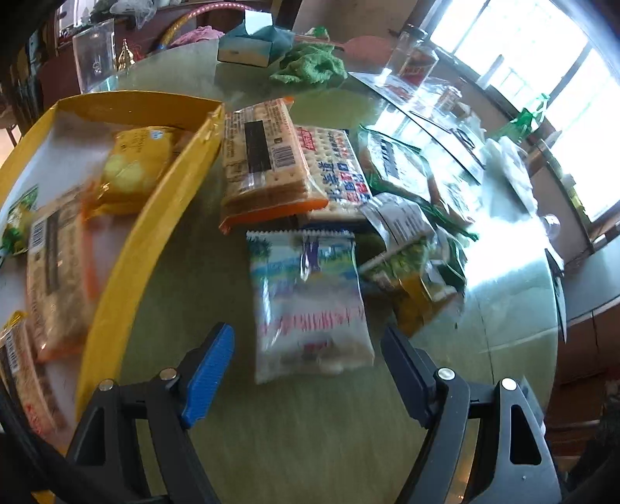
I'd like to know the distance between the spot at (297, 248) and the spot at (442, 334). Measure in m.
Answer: 0.167
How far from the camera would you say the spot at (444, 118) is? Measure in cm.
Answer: 40.6
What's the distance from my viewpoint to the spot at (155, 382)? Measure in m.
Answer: 0.063
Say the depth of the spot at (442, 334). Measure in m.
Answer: 0.196
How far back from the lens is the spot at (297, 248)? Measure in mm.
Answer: 140
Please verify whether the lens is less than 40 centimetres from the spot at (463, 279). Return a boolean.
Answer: True
